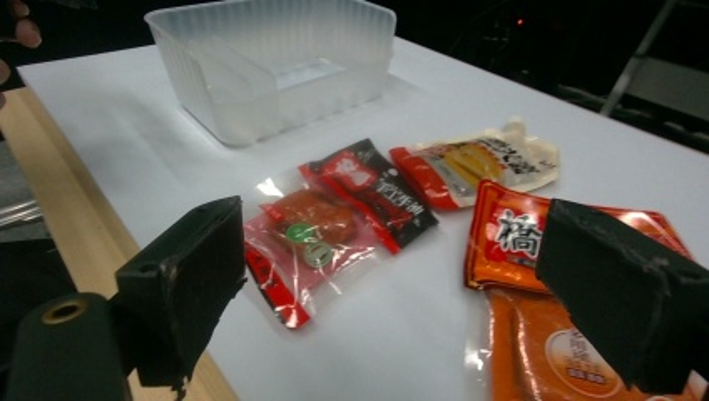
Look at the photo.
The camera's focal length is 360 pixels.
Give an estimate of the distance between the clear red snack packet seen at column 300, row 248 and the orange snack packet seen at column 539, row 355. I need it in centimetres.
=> About 15.0 cm.
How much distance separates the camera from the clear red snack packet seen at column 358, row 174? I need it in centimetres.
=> About 30.6 cm.
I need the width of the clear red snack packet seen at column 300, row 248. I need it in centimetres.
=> About 8.5 cm.
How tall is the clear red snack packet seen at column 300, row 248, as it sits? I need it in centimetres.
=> About 2.4 cm.
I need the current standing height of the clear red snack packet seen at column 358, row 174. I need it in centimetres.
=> About 2.1 cm.
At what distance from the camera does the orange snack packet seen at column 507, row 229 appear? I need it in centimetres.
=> About 26.0 cm.
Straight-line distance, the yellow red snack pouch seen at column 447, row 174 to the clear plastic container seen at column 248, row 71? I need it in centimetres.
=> About 22.1 cm.
